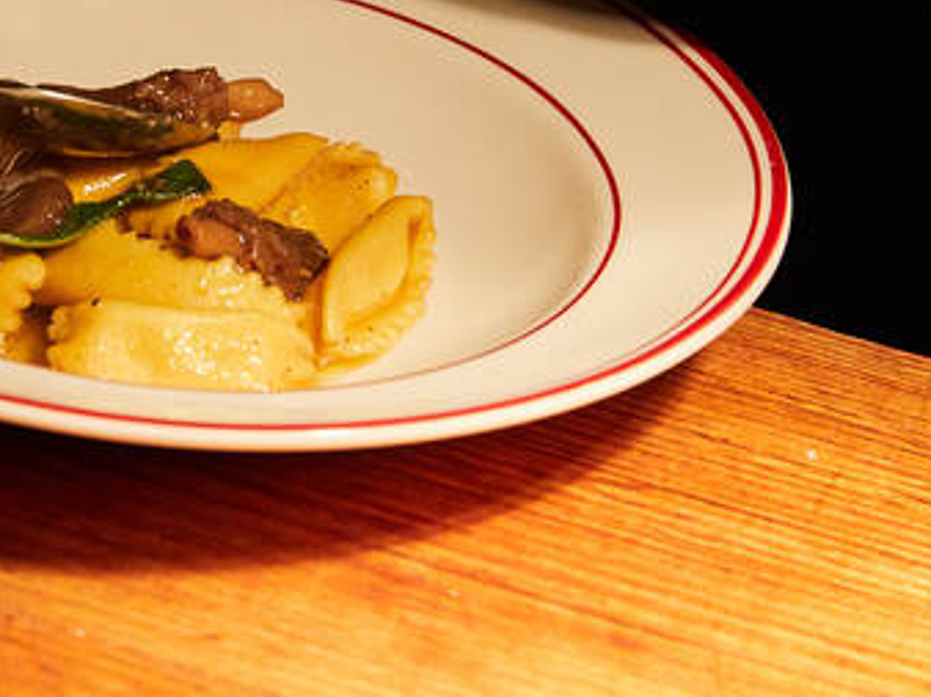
Question: From the image, estimate how long the braised beef chunk located at (x=194, y=95) really is. (in cm) Roughly is fine.
Answer: 5 centimetres

Question: Camera-to-braised beef chunk located at (x=194, y=95) range, in cm? Roughly is fine.
Answer: 66 centimetres

